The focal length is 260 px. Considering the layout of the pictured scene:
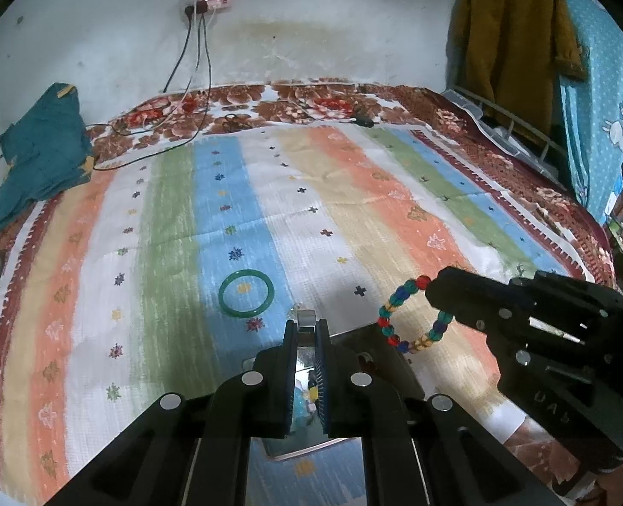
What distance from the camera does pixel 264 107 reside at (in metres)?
0.785

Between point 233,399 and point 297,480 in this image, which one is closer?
point 233,399

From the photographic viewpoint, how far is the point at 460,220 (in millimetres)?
487

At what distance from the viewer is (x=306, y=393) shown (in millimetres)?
236

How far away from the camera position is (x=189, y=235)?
39.1 cm

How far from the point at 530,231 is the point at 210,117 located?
1.000m

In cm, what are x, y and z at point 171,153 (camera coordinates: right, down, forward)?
(-36.3, -26.6, 58.2)

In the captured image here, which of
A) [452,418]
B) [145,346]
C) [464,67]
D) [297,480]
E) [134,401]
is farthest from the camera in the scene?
[464,67]

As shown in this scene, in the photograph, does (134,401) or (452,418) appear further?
(134,401)

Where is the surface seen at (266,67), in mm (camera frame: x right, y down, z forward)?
(-167, -718, 819)

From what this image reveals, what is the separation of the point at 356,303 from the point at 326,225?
0.488 ft

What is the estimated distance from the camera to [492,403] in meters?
0.221

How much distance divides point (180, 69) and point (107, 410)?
3.371 feet

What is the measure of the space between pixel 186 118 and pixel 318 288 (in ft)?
2.474

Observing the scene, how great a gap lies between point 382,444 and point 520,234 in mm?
656

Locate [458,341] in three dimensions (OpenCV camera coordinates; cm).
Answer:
(19.2, 11.2, 29.0)

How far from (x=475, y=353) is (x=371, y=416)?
304 millimetres

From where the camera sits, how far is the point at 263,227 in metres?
0.411

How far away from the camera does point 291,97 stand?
32.57 inches

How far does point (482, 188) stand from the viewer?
61.3 cm

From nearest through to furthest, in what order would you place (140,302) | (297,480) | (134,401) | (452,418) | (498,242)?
(452,418) → (297,480) → (134,401) → (140,302) → (498,242)

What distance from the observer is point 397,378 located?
221 mm

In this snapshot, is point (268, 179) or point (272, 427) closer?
point (272, 427)
